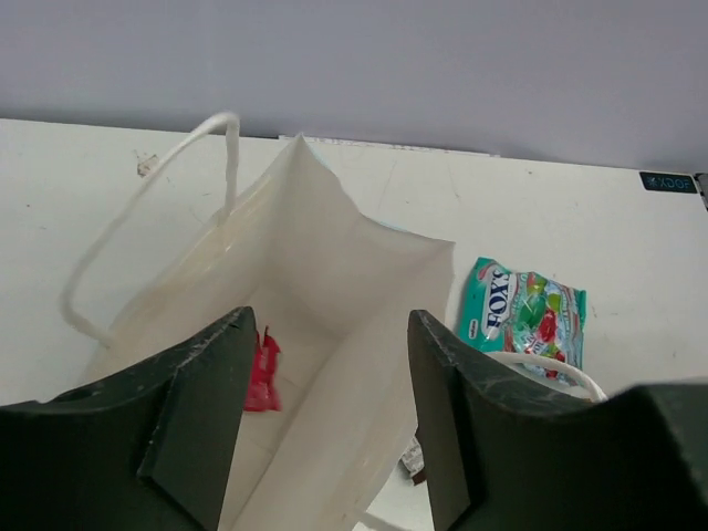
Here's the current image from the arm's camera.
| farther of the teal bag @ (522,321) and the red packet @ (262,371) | the teal bag |
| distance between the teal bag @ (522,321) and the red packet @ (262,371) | 30.5 centimeters |
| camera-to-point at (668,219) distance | 66.3 centimeters |
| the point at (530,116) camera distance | 55.5 centimeters |
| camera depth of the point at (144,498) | 7.2 centimeters |
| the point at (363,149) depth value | 56.7 centimeters |
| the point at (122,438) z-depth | 6.4 centimeters |
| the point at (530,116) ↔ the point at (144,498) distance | 60.2 centimeters |
